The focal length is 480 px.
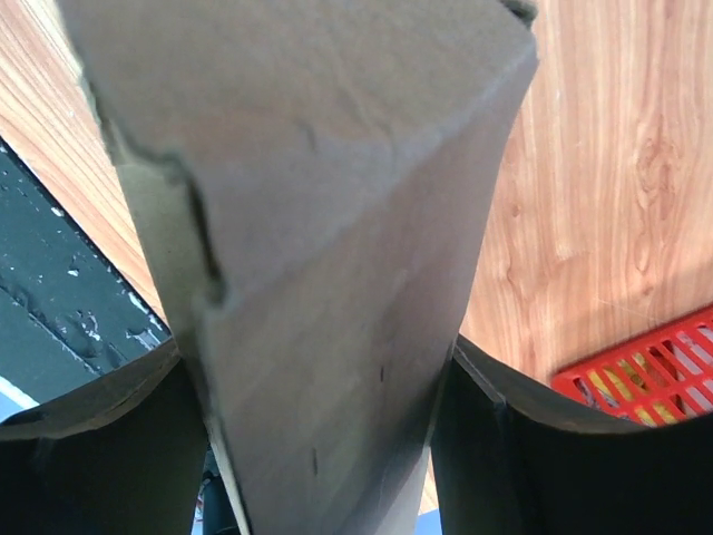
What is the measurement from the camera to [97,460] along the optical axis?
60 millimetres

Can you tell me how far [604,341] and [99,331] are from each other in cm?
44.5

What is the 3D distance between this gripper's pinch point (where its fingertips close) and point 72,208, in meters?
0.194

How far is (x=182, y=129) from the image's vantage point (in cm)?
6.5

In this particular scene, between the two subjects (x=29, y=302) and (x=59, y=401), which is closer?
(x=59, y=401)

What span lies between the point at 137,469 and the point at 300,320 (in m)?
0.035

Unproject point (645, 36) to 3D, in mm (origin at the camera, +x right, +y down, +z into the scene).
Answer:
(169, -136, 292)

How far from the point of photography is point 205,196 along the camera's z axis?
0.064 metres

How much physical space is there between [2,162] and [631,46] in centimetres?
36.2

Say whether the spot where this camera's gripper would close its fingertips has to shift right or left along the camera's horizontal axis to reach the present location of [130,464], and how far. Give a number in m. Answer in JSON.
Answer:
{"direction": "left", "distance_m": 0.017}

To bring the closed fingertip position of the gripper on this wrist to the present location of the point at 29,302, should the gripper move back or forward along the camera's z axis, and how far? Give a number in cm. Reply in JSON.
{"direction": "forward", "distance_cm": 14.1}

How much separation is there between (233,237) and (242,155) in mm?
12

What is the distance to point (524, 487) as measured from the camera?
6.5cm

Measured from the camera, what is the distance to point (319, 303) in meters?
0.080

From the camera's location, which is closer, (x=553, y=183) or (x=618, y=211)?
(x=553, y=183)

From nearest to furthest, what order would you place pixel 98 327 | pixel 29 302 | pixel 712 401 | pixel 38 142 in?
pixel 38 142
pixel 29 302
pixel 98 327
pixel 712 401

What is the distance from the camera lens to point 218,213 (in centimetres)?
6.6

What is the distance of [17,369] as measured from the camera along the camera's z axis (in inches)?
12.43

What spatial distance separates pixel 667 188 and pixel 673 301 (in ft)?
0.460

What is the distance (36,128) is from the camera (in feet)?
0.768

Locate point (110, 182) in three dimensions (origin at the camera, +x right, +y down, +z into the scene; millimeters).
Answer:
(-140, -48, 260)

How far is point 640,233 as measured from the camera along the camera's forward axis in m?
0.395

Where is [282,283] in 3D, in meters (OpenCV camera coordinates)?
(-0.012, 0.003, 0.074)

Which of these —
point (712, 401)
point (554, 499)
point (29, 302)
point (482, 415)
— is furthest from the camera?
point (712, 401)

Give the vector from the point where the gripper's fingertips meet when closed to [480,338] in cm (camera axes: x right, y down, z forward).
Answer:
(12.5, 4.5, 27.8)

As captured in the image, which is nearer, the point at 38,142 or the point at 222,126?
the point at 222,126

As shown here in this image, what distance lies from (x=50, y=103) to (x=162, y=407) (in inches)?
8.54
